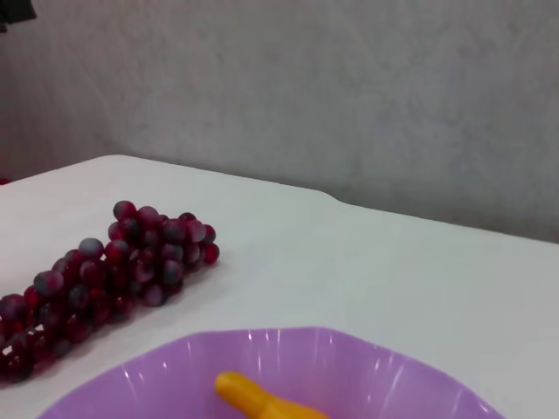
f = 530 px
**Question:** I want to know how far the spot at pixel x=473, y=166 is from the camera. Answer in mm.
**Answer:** 552

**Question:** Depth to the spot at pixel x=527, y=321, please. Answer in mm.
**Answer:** 367

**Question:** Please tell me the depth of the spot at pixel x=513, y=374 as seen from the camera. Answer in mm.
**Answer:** 316

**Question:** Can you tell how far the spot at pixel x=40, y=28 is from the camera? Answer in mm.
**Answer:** 811

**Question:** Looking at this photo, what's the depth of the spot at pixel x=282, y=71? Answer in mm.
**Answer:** 630

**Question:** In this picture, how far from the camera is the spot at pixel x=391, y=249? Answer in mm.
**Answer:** 474

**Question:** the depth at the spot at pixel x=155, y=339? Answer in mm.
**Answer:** 354

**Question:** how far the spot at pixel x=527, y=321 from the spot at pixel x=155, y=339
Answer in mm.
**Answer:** 254

